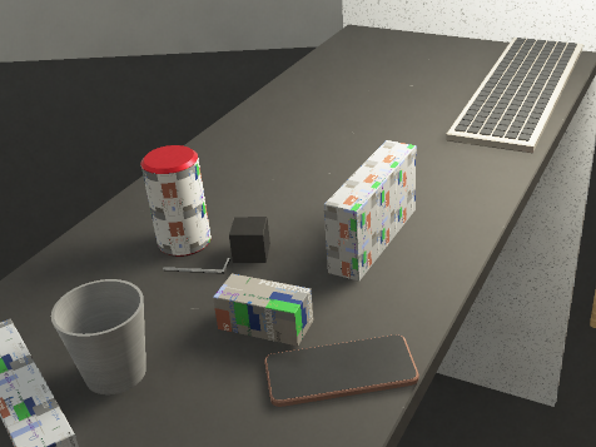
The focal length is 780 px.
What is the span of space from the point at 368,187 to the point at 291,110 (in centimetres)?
45.2

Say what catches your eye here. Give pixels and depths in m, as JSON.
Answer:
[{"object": "cube", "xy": [249, 239], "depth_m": 0.921}, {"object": "can", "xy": [177, 199], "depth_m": 0.915}, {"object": "box", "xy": [263, 309], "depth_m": 0.797}]

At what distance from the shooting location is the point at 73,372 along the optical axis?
2.625 feet

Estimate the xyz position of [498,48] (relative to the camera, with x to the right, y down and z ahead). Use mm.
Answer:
(382, -333, 1478)

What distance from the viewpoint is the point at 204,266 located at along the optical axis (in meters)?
0.94

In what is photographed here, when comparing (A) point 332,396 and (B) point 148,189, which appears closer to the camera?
(A) point 332,396

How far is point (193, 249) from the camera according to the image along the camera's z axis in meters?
0.96

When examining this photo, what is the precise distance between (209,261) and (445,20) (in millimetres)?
841

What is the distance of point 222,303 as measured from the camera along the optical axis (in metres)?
0.82

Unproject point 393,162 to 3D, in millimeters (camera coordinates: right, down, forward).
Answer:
(114, -73, 929)

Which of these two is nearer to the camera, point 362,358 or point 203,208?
point 362,358

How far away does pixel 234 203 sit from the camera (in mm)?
1060

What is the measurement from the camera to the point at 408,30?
1590 millimetres

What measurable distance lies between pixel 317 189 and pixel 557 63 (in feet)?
1.84

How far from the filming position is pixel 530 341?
6.043ft

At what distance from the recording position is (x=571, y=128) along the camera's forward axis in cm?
152.6

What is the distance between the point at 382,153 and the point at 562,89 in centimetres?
49.6

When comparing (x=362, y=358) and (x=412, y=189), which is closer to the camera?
(x=362, y=358)
